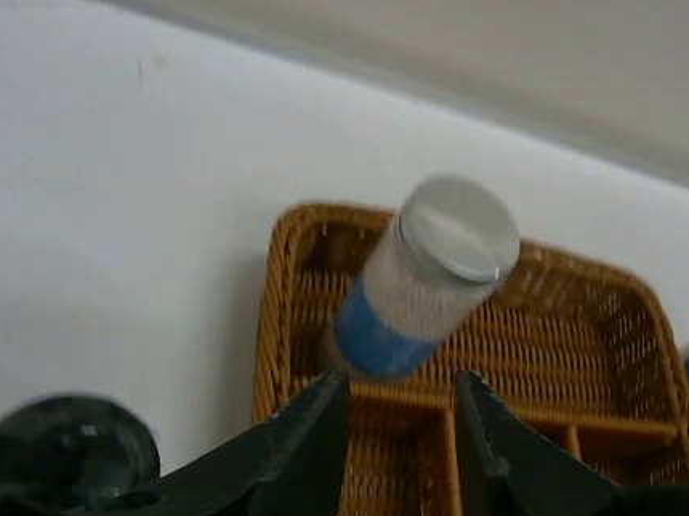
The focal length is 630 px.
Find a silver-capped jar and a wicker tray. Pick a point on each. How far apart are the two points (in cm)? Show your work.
Silver-capped jar: pixel (447, 250), depth: about 27.1 cm
Wicker tray: pixel (571, 342), depth: about 48.0 cm
Offset across the image: about 11.5 cm
Depth offset = 48.0 - 27.1 = 20.9 cm
Straight-line distance = sqrt(offset across the image^2 + depth offset^2) = sqrt(11.5^2 + 20.9^2) = 23.9 cm
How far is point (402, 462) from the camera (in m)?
0.380
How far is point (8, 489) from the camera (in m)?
0.203
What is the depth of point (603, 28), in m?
0.528
